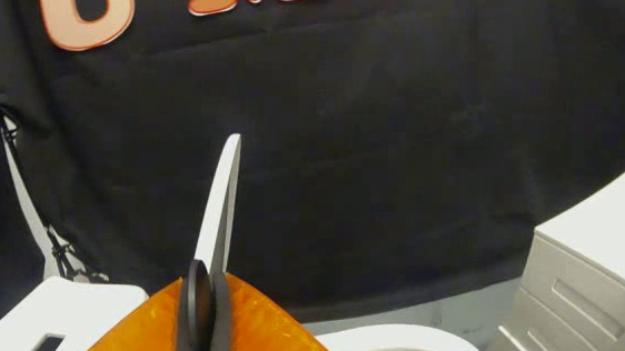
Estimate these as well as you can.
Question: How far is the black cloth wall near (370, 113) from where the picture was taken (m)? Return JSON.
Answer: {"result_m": 1.114}

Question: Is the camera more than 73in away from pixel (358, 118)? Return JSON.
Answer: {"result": false}

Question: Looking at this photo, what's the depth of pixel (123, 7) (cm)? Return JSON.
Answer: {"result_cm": 85.4}

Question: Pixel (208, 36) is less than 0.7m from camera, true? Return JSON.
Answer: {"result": false}

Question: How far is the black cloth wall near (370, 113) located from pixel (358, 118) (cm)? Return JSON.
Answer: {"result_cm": 4.4}

